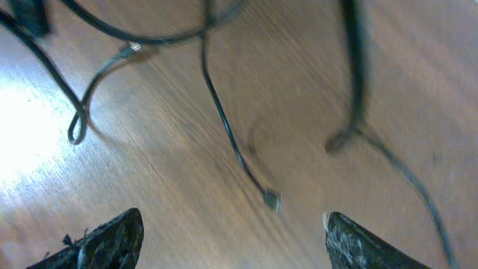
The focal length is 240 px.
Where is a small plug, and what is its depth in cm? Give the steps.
Position in the image: (272, 198)
Edges: (263, 195), (280, 204)
Span in pixels = √((280 - 263)² + (204 - 195)²) = 19 px
Actual span ≈ 2.4 cm
Depth = focal length · actual span / span in pixels = 240 · 2.4 / 19 = 30.3 cm
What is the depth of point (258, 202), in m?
0.300
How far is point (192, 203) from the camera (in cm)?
30.4
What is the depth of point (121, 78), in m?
0.336
